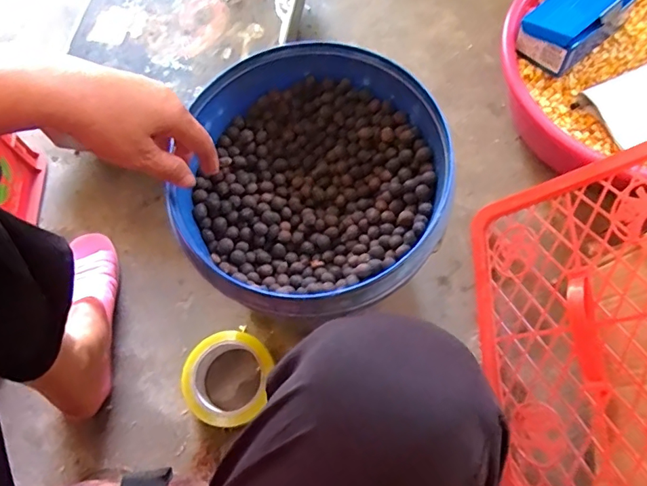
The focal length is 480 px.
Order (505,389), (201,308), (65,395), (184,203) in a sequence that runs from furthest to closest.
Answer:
(201,308)
(505,389)
(65,395)
(184,203)

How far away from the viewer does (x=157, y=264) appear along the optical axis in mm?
680

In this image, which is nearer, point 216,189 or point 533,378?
point 216,189

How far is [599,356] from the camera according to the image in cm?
48.8

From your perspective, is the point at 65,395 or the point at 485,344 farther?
the point at 485,344

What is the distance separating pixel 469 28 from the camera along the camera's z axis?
31.52 inches

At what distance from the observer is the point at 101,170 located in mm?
712

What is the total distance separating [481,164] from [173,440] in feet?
1.87

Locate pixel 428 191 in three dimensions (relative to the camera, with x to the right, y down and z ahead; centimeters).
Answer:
(10.1, -5.0, 46.2)

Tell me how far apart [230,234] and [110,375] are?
28.7 centimetres

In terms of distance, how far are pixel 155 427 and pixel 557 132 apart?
2.061 feet

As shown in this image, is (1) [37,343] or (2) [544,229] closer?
(1) [37,343]

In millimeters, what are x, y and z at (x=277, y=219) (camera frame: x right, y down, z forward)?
(-48, -24, 500)

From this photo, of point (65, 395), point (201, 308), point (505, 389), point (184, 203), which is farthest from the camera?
point (201, 308)

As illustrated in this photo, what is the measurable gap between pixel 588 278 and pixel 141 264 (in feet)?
1.87

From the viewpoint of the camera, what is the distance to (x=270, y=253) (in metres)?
0.49

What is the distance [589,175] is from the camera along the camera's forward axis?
547 millimetres

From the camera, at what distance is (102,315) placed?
605 mm

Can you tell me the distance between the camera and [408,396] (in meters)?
0.20

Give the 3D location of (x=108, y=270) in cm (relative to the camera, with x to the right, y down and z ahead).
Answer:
(-28.5, 3.6, 63.4)

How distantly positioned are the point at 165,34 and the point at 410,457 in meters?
0.68

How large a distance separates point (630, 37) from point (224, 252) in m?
0.61

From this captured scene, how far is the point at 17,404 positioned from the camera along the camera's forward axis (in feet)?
2.01
